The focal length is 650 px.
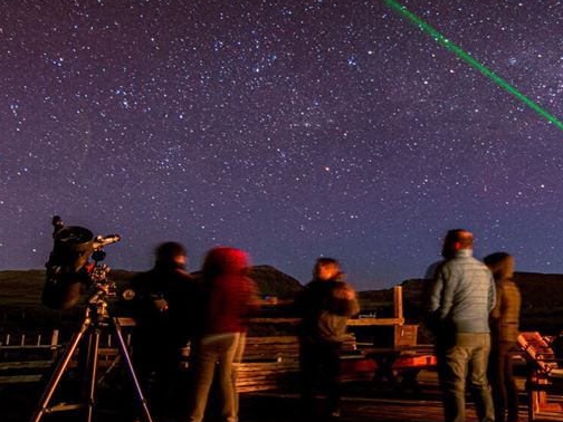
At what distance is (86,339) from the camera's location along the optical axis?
13.7ft

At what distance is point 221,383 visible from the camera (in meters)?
6.30

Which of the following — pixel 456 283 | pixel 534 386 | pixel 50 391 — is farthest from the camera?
pixel 534 386

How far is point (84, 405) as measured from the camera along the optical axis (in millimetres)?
3544

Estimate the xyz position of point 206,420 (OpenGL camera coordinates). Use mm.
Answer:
(-824, -2539, -8425)

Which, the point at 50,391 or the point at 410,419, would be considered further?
the point at 410,419

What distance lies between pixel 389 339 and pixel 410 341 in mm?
415

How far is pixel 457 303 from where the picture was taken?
17.4 ft

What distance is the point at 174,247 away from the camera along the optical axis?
6.35 metres

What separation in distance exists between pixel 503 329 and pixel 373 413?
2.98m

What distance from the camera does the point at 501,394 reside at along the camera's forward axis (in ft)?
20.3

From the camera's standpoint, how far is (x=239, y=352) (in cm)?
705

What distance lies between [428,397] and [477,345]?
17.4 feet

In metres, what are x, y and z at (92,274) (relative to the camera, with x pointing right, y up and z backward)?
(-0.91, -0.31, -3.58)

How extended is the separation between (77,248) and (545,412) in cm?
667

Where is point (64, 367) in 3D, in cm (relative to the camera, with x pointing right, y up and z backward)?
(-92, -70, -322)

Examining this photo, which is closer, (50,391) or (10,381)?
(50,391)

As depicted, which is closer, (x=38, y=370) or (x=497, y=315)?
(x=497, y=315)

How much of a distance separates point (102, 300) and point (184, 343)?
106 inches

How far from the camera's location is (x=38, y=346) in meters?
16.0

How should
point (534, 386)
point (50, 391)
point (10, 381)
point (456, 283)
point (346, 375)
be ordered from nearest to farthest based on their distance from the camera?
point (50, 391) → point (456, 283) → point (534, 386) → point (346, 375) → point (10, 381)

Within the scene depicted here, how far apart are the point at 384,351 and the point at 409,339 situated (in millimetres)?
1756

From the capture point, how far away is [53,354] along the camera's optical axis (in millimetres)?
16793
